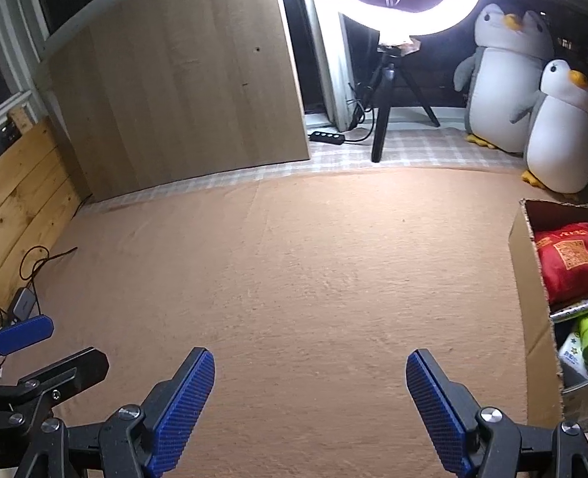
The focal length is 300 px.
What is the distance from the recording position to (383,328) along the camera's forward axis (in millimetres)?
266

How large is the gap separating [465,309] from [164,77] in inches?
22.93

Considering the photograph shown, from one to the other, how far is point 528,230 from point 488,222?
102 millimetres

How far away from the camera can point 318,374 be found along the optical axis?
0.248 metres

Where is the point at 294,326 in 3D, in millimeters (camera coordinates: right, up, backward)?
(0, -86, -290)

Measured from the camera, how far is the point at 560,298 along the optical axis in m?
0.184

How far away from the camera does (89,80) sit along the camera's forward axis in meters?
0.469

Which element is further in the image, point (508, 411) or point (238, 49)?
point (238, 49)

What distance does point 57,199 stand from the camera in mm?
598

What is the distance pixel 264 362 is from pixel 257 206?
243 millimetres

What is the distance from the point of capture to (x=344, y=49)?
1.540ft

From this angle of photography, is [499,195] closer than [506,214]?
No

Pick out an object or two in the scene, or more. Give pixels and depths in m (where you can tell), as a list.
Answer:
- dark pen-like stick (582, 307)
- black tripod (386, 102): 0.435 m
- cardboard box (528, 284): 0.221 m
- red bag (573, 265)
- large pale wooden panel (181, 92): 0.475 m
- slatted wooden board (9, 220)

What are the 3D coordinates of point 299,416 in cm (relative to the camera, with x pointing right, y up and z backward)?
(0.4, -14.9, -22.4)

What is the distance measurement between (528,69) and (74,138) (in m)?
0.917

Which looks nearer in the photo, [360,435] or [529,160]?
[360,435]

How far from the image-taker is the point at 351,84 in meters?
0.502

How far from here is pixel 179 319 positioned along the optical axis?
0.330 metres
